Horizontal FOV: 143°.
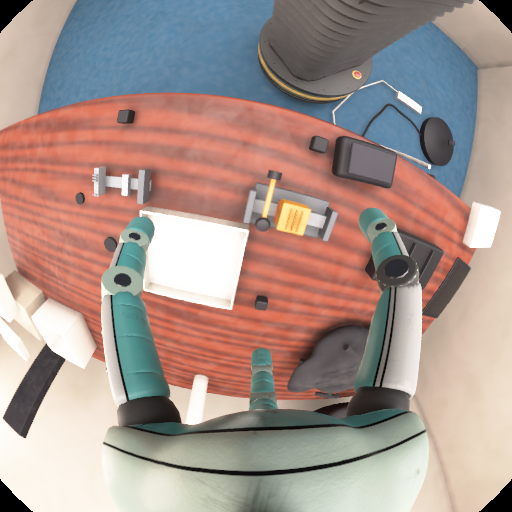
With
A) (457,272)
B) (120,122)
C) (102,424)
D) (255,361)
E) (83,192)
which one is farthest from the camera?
(102,424)

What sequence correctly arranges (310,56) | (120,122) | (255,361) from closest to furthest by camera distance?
1. (255,361)
2. (120,122)
3. (310,56)

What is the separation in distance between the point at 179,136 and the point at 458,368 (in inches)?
78.75

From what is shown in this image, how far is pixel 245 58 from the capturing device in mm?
745

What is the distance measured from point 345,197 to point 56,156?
720 millimetres

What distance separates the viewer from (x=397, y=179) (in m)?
0.356

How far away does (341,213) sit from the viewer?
39.7 cm

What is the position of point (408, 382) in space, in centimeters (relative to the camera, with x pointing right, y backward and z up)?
(4.0, -3.6, -3.3)

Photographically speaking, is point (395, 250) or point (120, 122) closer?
point (395, 250)

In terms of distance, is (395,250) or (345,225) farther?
(345,225)

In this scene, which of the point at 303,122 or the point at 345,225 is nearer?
the point at 303,122

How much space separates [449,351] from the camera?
944 mm

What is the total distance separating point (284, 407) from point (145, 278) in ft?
3.801

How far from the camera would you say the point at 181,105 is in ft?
0.963

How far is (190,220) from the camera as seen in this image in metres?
0.370

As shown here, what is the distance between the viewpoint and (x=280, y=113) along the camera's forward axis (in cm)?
30.7

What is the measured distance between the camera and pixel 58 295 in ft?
1.703

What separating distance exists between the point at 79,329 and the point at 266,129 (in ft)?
2.853

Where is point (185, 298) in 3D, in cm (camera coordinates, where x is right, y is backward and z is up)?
(-16.8, -46.1, -10.1)

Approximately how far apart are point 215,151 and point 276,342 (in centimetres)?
53.4

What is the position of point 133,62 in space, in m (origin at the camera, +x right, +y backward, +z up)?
(-0.752, -0.683, 1.188)

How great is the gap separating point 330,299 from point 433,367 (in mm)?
1575

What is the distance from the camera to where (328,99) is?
0.732 meters
